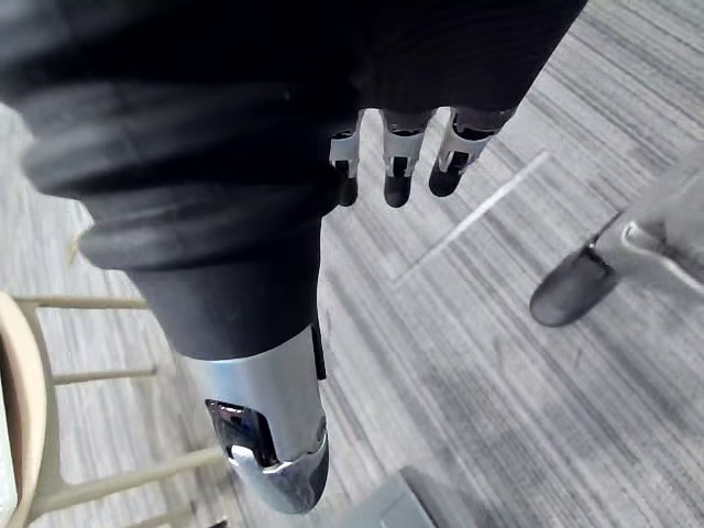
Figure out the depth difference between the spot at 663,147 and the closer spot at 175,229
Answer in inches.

15.5 inches

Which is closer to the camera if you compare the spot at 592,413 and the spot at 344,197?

The spot at 344,197

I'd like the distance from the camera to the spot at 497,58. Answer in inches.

2.8 inches

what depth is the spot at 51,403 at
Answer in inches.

19.2 inches

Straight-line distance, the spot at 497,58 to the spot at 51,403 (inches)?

26.3 inches

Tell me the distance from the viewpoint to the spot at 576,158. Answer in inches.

19.6 inches

